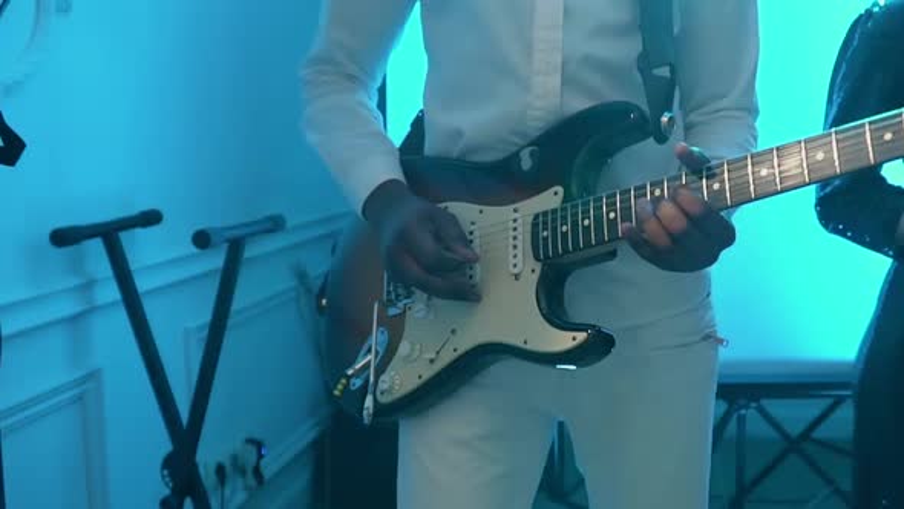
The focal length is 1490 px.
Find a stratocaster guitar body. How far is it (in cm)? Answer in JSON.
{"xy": [498, 275], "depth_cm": 159.4}
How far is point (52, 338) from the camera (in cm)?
193.2
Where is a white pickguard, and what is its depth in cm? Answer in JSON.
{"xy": [488, 315], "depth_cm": 159.0}
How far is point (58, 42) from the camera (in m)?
1.923
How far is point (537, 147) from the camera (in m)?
1.555
